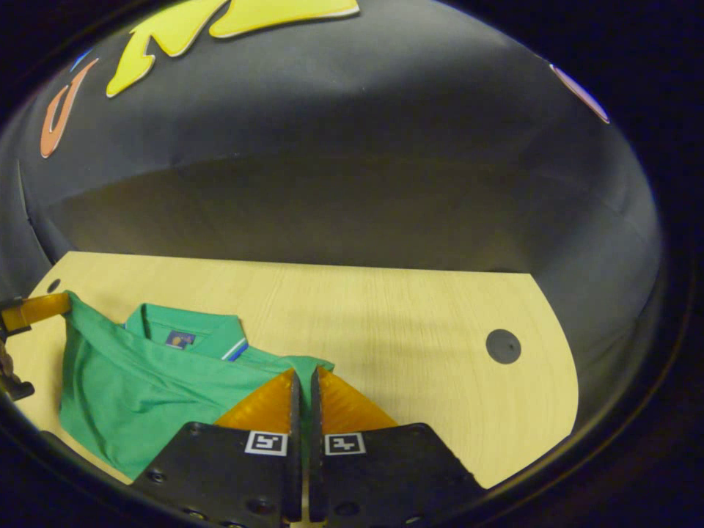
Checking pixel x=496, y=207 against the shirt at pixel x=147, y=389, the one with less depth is the shirt at pixel x=147, y=389.
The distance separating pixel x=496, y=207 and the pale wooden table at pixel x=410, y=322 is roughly 18.0 centimeters.
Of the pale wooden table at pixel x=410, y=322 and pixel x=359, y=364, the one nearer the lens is pixel x=359, y=364.
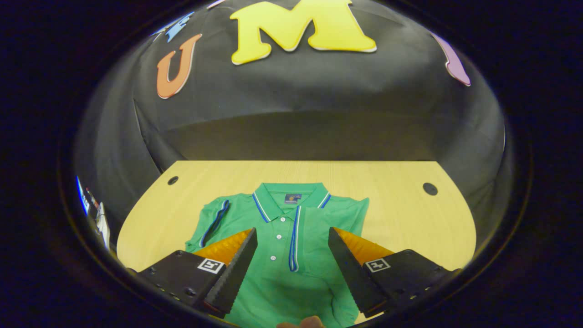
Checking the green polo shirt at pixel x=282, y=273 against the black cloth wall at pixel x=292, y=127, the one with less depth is the green polo shirt.
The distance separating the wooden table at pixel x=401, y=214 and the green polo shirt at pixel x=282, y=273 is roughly 27.0 centimeters.
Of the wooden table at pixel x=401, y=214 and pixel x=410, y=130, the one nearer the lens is the wooden table at pixel x=401, y=214.
